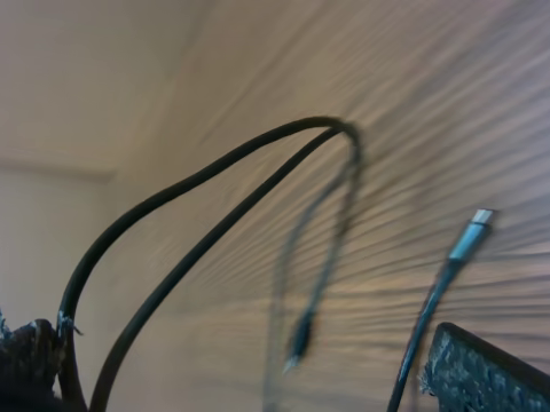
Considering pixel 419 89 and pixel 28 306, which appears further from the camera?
pixel 28 306

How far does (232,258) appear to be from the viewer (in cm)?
39.6

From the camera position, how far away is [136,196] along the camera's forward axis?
2.401 ft

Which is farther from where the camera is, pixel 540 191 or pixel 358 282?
pixel 358 282

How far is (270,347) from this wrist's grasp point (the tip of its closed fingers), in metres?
0.253

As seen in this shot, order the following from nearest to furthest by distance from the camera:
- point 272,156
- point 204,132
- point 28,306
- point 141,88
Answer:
point 272,156, point 204,132, point 141,88, point 28,306

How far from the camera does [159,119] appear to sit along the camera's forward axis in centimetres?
62.8

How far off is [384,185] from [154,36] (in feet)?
1.419

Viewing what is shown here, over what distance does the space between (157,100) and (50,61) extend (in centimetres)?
17.3

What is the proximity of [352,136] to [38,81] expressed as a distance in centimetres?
55.0

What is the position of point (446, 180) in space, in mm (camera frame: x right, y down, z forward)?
(91, -14, 205)

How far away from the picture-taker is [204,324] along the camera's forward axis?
0.447 m

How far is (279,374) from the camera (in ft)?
1.048

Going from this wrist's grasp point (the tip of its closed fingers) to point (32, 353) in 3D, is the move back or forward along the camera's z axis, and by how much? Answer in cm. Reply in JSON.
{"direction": "back", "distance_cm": 1.9}

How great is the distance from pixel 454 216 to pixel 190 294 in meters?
0.368

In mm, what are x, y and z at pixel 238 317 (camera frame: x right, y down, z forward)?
(-37, 114, 379)

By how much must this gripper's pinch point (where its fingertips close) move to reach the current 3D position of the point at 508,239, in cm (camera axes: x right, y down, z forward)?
(11.4, -1.9, 8.4)

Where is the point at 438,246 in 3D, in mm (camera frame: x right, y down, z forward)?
(88, 22, 207)

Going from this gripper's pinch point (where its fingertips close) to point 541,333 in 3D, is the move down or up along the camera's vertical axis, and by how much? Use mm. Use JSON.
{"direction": "down", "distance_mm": 21}

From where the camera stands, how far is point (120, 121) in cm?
71.2

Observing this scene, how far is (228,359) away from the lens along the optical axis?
39.4 centimetres

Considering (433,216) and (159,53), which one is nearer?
(433,216)

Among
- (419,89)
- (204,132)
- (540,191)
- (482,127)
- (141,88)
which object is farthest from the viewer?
(141,88)

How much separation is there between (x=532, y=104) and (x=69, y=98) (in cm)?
66.5

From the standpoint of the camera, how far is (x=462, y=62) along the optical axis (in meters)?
0.200

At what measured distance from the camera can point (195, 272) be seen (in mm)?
473

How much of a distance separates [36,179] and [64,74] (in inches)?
17.66
